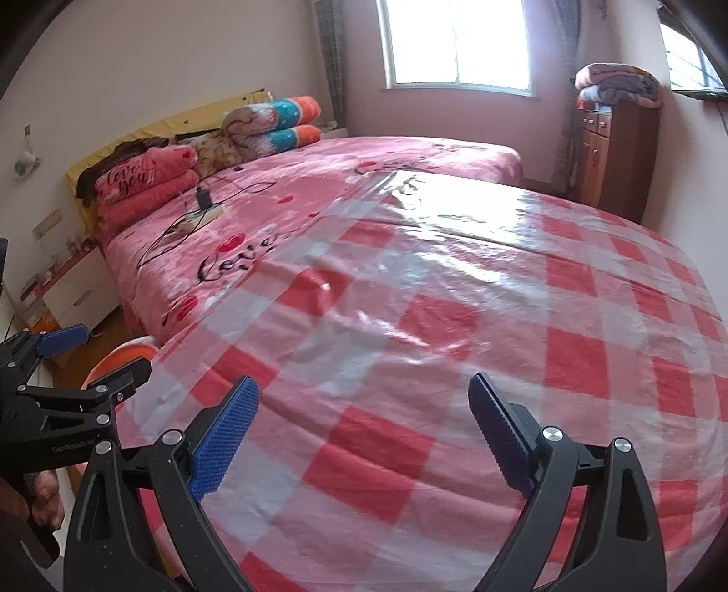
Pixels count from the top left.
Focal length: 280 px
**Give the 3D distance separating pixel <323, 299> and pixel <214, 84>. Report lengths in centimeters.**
approximately 249.3 cm

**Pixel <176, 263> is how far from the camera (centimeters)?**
approximately 55.9 cm

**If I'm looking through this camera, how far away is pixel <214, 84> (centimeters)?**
approximately 150.8 cm

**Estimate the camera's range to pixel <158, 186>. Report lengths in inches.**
approximately 43.4 in

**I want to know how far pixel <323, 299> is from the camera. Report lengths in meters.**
approximately 0.233 m

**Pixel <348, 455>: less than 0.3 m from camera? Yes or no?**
yes

